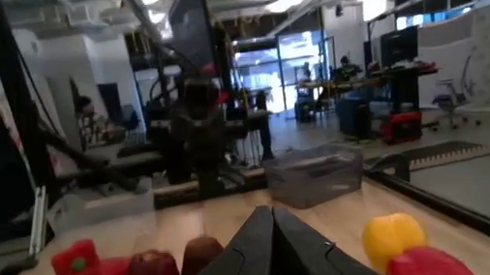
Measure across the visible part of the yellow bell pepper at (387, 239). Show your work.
True span ≈ 7.1 cm
Edges: (367, 254), (416, 220)
Span in the image = √((416 - 367)² + (254 - 220)²) = 60 px
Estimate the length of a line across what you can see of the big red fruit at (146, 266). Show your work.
True span ≈ 5.3 cm
Edges: (130, 266), (176, 266)
Span in the image = 176 - 130 = 46 px
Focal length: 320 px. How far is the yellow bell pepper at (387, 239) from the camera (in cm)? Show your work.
Depth = focal length × true span / span in the image = 320 × 7.1 / 60 = 37.9 cm
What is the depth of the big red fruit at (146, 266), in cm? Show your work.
Depth = focal length × true span / span in the image = 320 × 5.3 / 46 = 36.9 cm
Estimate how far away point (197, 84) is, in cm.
60.1
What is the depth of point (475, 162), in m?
3.04
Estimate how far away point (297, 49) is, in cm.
549.7
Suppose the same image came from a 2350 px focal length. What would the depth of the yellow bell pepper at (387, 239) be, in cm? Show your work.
Depth = focal length × true span / span in the image = 2350 × 7.1 / 60 = 278.1 cm
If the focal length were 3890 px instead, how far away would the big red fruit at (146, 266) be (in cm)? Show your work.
Depth = focal length × true span / span in the image = 3890 × 5.3 / 46 = 448.2 cm
